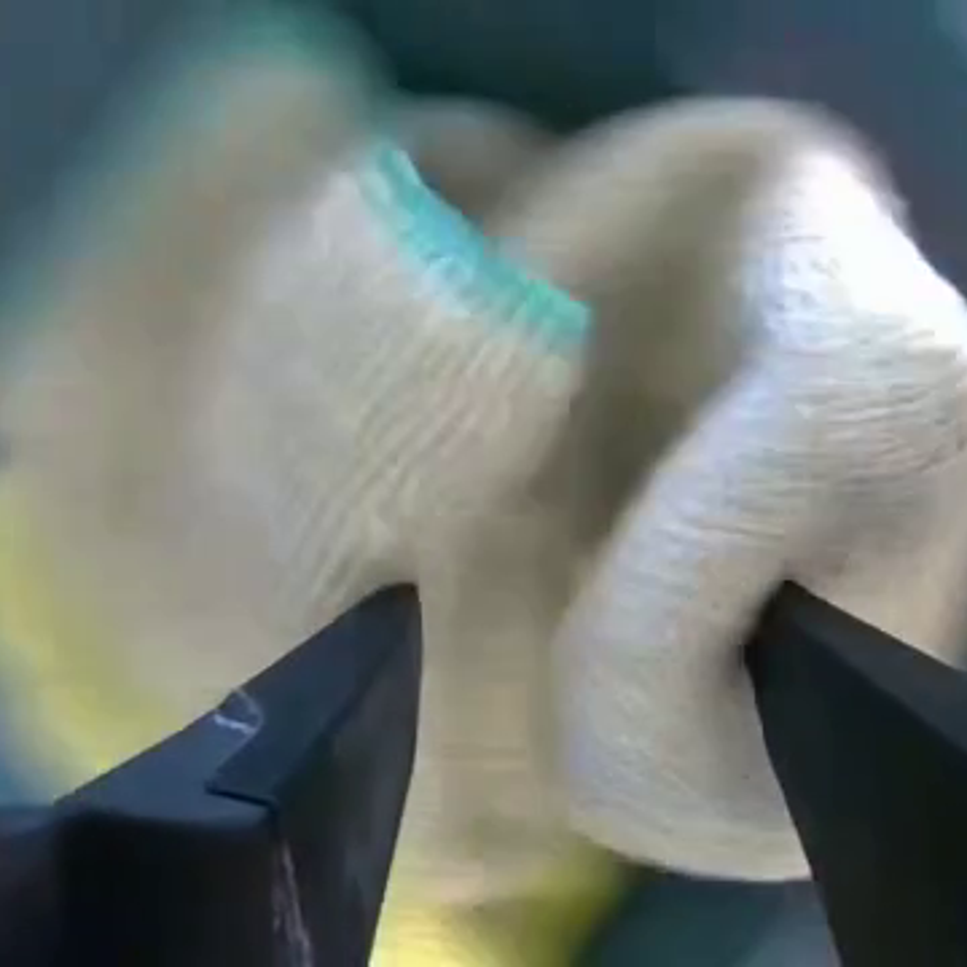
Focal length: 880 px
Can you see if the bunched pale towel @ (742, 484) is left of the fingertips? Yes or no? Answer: no
